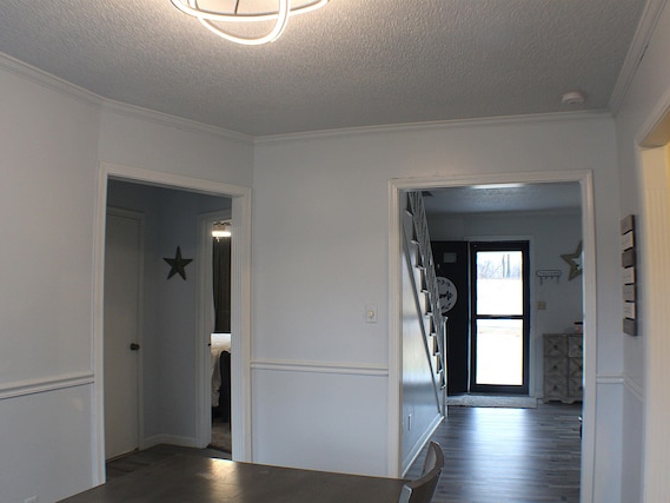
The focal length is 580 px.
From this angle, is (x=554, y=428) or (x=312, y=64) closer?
(x=312, y=64)

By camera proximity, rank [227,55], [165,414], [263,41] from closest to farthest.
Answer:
[263,41] → [227,55] → [165,414]

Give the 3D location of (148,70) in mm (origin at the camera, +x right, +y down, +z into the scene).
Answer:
(-888, -866, 2799)

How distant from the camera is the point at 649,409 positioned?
98.1 inches

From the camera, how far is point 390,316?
3.74 m

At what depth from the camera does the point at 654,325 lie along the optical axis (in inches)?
98.7

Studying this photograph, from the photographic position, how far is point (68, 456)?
117 inches

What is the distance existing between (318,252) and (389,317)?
2.13ft

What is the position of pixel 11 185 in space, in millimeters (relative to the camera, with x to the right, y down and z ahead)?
(-1489, -303, 2702)

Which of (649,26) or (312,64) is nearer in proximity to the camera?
(649,26)

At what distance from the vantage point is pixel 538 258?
774cm

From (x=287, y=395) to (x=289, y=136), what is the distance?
5.81 feet

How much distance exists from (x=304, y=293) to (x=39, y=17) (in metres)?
2.28

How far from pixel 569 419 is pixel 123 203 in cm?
500

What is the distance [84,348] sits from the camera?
10.1 feet

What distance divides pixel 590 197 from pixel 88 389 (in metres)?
2.98

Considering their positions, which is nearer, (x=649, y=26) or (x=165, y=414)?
(x=649, y=26)

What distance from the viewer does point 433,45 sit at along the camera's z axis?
2.49 m

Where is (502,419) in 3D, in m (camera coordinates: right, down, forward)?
(1.78, 1.79, 6.19)

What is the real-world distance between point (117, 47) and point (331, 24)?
0.96 m

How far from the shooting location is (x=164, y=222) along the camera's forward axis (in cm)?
516

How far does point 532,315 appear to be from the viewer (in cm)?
765

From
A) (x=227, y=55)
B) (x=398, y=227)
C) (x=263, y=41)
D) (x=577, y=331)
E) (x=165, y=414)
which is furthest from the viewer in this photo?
(x=577, y=331)
